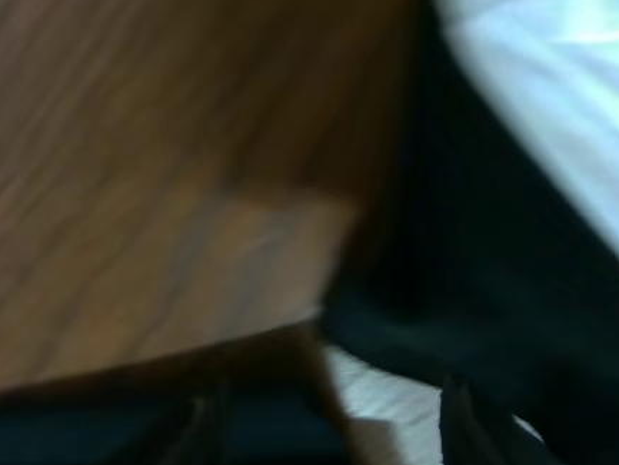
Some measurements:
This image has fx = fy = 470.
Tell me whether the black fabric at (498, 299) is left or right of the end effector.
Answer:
right
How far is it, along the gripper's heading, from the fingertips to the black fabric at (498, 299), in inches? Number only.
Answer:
1.6
